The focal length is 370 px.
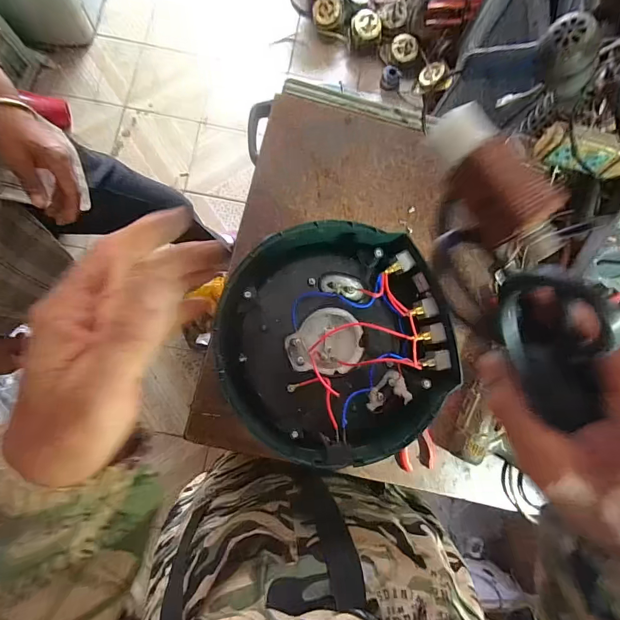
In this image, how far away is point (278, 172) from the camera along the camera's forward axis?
60.0cm

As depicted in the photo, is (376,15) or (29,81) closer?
(29,81)

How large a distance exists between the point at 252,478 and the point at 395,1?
5.948 ft

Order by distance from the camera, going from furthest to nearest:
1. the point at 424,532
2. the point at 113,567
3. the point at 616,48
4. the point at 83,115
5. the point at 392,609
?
the point at 83,115
the point at 616,48
the point at 424,532
the point at 392,609
the point at 113,567

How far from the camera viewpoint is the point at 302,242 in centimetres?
41.6

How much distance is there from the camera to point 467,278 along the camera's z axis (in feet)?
1.27

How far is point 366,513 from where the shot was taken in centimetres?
44.9

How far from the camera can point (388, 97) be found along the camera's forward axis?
1554mm

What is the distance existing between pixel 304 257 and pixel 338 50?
4.857 feet

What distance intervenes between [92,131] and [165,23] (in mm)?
565

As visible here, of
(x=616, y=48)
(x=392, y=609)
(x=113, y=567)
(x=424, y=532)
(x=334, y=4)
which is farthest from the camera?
(x=334, y=4)

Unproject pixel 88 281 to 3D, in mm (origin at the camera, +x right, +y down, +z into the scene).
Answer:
(-108, -14, 181)

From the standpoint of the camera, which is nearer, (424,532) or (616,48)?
(424,532)

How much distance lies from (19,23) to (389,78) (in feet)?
4.40

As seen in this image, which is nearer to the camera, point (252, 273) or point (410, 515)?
point (252, 273)

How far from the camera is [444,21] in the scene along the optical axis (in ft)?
4.70

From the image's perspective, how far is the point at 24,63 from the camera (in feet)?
4.30

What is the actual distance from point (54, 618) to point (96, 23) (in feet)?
6.09

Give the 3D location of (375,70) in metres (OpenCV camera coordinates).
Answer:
(0.271, -0.994, 1.539)

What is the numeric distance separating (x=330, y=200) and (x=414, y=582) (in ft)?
1.70

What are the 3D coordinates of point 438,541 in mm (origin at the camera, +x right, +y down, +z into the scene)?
(161, 292, 467)

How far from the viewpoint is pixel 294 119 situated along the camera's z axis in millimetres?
618

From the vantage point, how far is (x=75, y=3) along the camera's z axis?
130.6 cm
